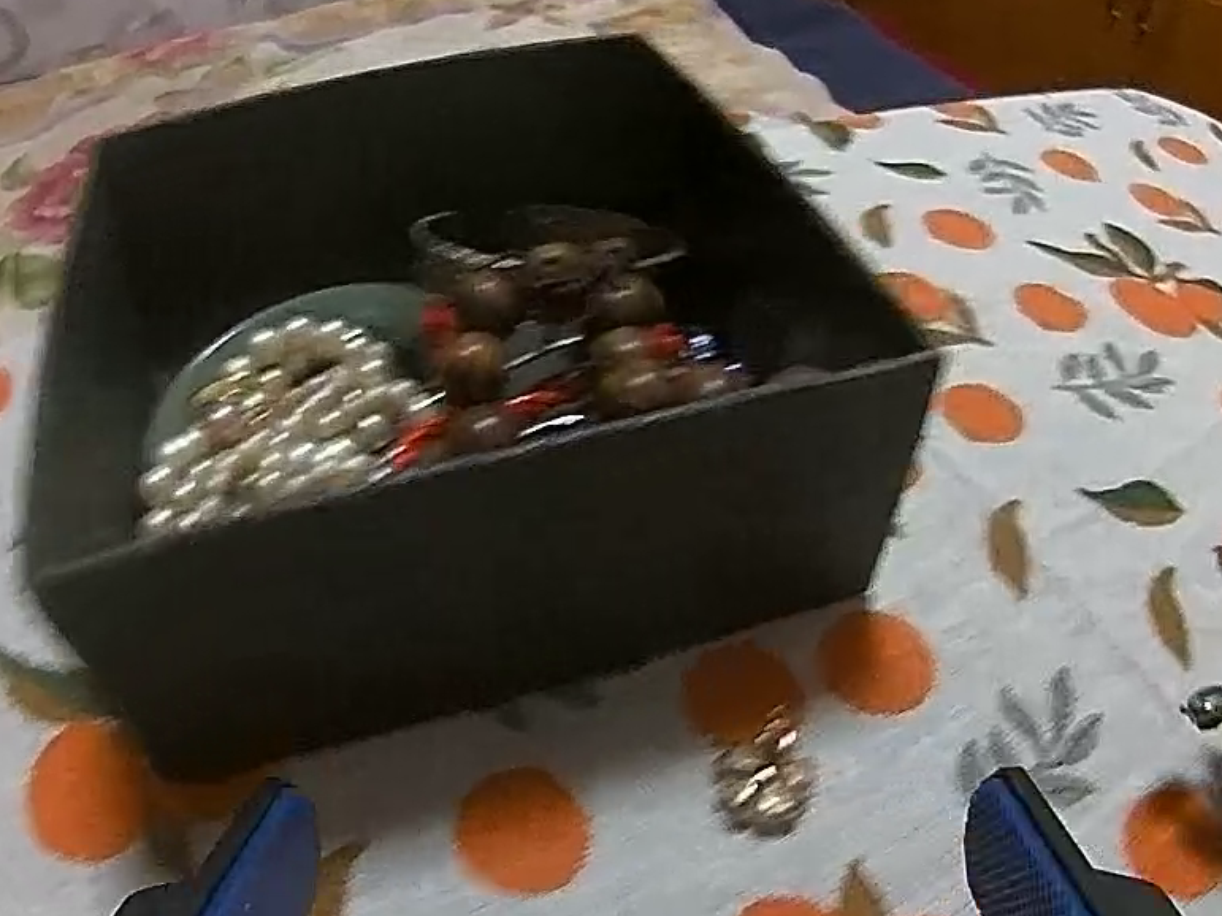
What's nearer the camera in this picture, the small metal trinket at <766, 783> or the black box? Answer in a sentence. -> The black box sits closer.
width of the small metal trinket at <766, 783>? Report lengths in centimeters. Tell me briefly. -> Around 1.7 cm, I'd say.
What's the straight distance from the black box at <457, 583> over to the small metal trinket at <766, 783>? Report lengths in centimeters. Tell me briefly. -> Around 5.9 cm.
